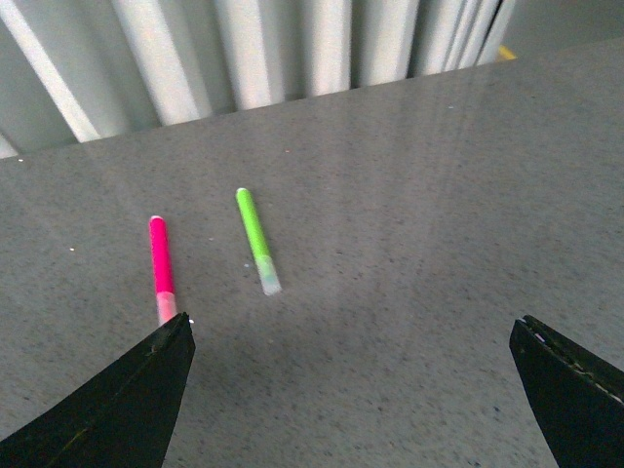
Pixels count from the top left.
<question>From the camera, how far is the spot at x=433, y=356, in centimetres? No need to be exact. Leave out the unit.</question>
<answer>32</answer>
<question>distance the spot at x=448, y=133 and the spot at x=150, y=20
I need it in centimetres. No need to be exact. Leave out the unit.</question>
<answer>38</answer>
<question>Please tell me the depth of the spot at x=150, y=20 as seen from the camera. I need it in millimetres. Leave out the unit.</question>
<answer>427</answer>
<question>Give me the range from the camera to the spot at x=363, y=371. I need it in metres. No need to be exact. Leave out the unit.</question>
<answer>0.31</answer>
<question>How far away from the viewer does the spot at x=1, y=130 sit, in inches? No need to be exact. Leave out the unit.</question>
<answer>19</answer>
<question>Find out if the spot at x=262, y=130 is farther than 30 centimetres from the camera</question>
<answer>Yep.</answer>
